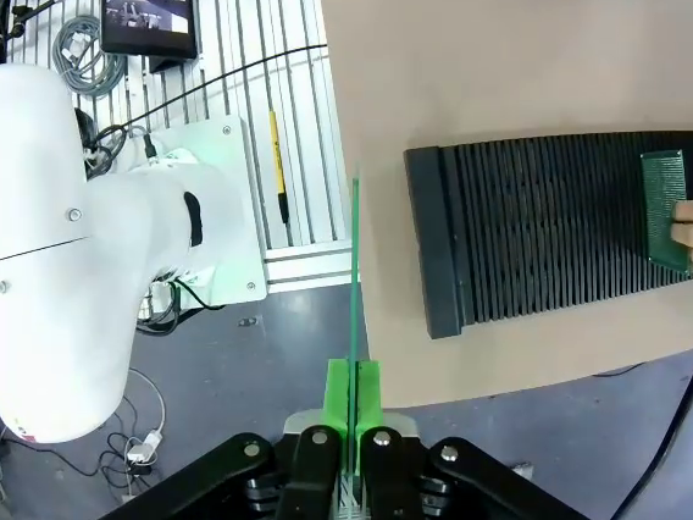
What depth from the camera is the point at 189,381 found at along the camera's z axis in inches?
55.84

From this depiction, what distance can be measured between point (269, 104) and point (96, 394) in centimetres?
43.2

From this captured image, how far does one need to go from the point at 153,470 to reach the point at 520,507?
5.932 ft

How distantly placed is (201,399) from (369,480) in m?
1.50

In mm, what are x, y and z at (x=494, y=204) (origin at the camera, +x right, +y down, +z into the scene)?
(145, -55, 408)

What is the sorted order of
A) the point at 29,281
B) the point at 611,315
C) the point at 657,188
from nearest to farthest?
the point at 29,281, the point at 657,188, the point at 611,315

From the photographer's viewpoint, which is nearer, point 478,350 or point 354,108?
point 354,108

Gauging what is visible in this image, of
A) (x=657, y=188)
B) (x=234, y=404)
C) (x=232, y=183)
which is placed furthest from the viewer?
(x=234, y=404)

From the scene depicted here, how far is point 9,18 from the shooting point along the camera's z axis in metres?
0.52

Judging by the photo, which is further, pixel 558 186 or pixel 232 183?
pixel 232 183

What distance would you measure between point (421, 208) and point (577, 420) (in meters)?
1.46

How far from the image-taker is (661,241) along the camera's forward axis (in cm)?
37.2

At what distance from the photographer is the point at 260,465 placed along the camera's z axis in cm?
9.4

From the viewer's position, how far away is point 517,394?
4.602ft

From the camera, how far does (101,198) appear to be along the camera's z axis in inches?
11.41

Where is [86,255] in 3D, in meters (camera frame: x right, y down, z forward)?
(-0.162, -0.003, 0.238)

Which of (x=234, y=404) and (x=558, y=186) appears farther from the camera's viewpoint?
(x=234, y=404)

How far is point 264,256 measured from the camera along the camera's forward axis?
57.8cm

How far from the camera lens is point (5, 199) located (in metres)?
0.18

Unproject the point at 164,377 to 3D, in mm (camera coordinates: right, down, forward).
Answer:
(-649, 417, 1422)

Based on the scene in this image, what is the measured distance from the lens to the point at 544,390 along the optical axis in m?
1.40

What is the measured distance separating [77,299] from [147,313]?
34.2 centimetres

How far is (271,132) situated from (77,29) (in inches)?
14.59
